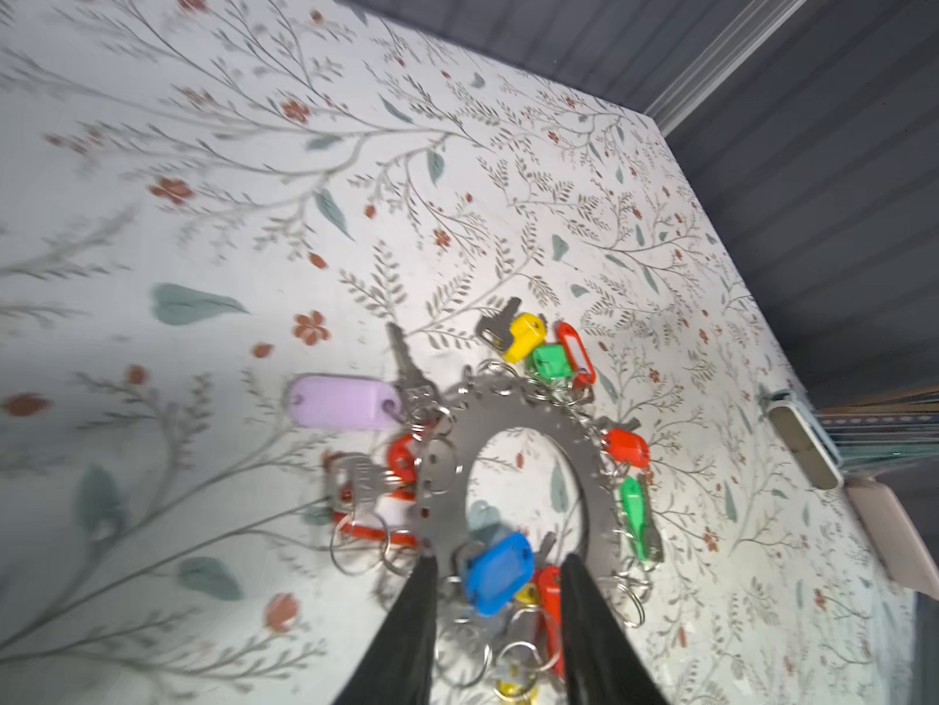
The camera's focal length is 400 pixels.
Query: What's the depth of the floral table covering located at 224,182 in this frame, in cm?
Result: about 19.3 centimeters
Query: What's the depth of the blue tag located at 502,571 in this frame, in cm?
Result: about 18.5 centimeters
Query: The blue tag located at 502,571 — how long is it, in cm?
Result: about 3.9 centimeters
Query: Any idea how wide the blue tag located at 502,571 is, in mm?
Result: about 24 millimeters
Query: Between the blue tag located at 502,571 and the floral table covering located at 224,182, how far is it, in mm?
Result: about 220 millimeters
